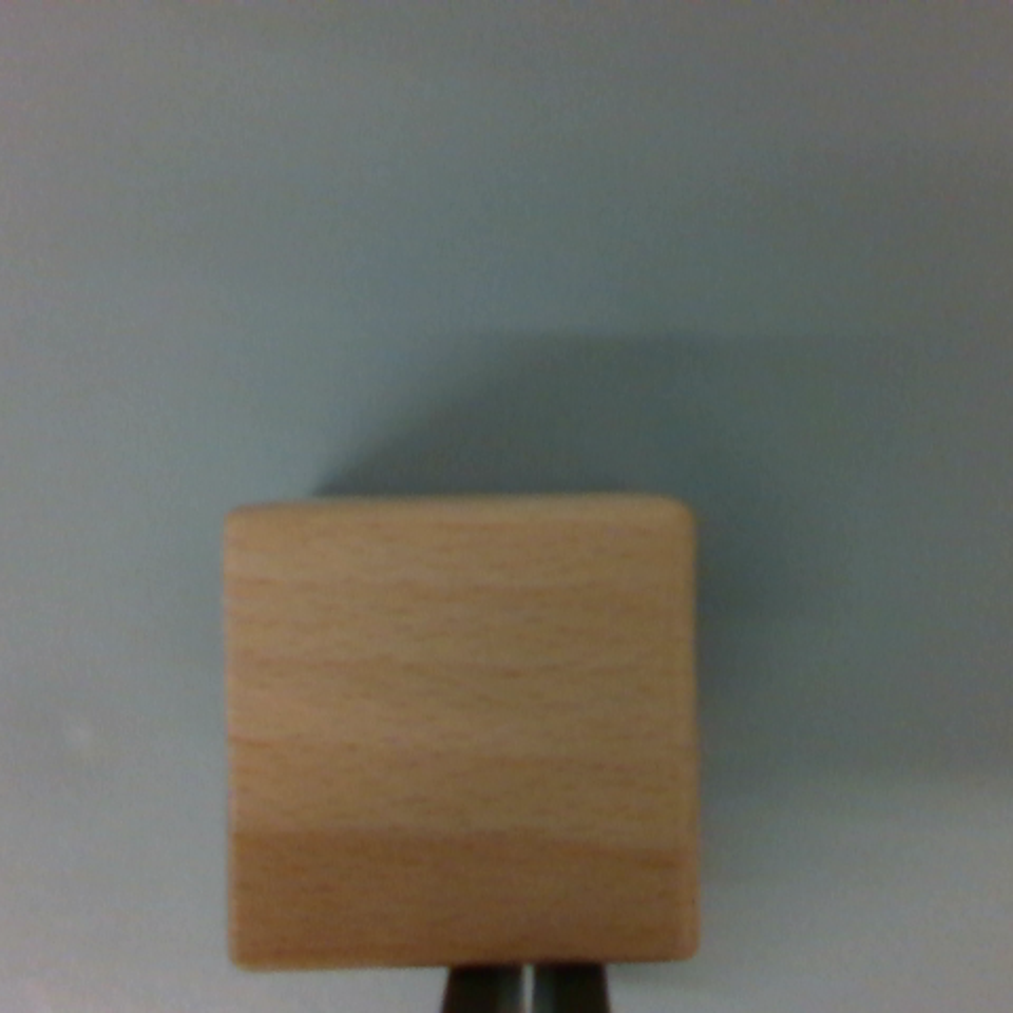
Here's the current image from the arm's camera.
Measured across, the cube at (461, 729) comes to 4.3 centimetres.
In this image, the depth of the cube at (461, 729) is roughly 11.8 centimetres.
